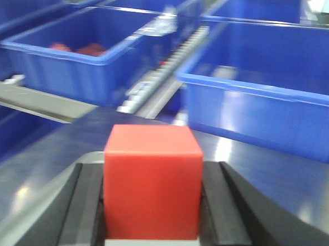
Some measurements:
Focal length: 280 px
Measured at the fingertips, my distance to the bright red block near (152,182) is 24 millimeters.
